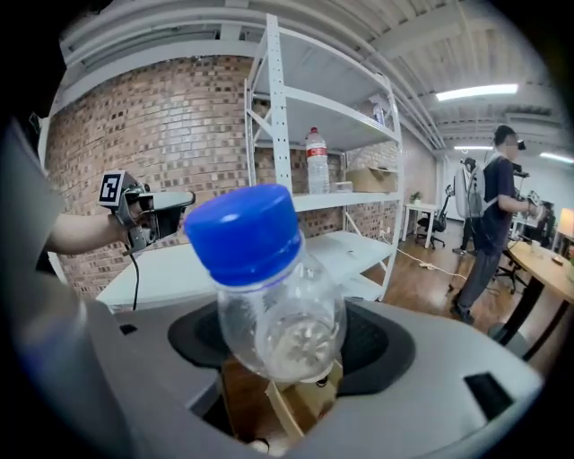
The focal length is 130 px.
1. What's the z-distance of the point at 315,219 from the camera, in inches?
Depth: 51.3 in.
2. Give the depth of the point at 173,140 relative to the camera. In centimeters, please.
It's about 70.0 cm away.
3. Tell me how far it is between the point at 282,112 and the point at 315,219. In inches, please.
I'd say 40.0 in.
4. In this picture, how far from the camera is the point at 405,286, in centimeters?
It's 119.6 cm away.
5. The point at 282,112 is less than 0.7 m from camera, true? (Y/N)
Y
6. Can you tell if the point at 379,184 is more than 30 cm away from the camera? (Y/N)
Y
